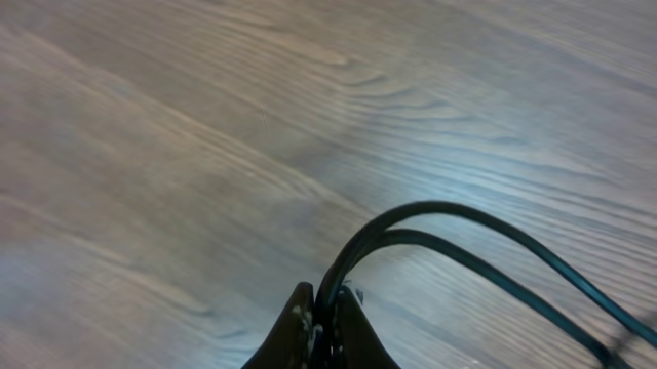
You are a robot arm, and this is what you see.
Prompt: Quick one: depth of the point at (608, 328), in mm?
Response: It's about 294 mm away.

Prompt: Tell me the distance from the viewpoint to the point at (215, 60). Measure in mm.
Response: Roughly 345 mm.

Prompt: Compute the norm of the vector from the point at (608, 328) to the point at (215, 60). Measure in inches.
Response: Somewhere around 17.8 in.

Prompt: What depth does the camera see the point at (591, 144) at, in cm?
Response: Roughly 30.3 cm from the viewpoint.

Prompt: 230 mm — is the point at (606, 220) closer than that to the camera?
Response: No.

